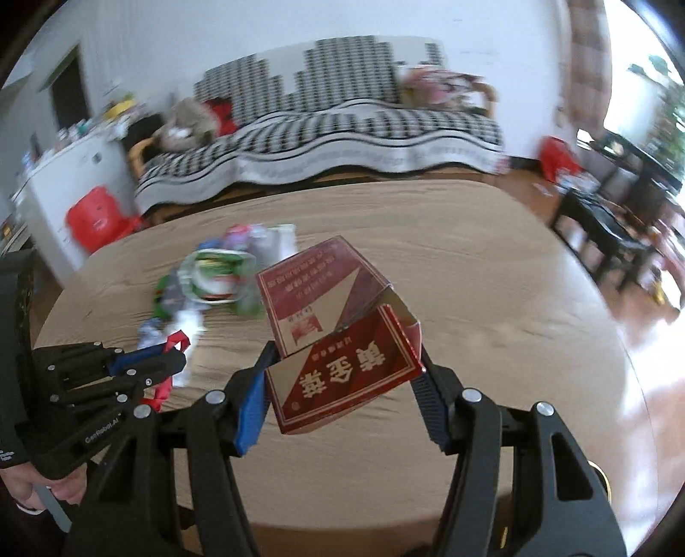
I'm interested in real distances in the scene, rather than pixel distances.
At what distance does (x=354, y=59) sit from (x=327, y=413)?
1577 mm

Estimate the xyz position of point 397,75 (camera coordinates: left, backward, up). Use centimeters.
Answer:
(-28.6, -107.7, 110.5)

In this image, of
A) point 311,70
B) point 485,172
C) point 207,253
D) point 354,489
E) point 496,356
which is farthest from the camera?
point 311,70

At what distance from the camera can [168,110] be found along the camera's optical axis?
1226 mm

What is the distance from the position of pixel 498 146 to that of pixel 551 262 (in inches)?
32.66

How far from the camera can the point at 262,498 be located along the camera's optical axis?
0.153 metres

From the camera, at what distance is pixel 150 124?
114.1cm

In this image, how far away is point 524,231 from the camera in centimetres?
35.6

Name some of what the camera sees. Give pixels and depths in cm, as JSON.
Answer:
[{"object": "red carton", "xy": [338, 339], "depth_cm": 9.7}]

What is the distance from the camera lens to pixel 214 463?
0.046 m

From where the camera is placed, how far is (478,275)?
30.2cm

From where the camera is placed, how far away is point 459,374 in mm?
218

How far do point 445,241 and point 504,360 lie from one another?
0.195 m

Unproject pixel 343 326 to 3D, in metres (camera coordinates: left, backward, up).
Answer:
(0.000, -0.103, -0.018)

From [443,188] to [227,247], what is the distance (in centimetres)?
40.7

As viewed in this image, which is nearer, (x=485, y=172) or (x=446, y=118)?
(x=446, y=118)

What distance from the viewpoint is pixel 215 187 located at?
937 mm

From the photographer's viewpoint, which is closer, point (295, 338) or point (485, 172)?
point (295, 338)
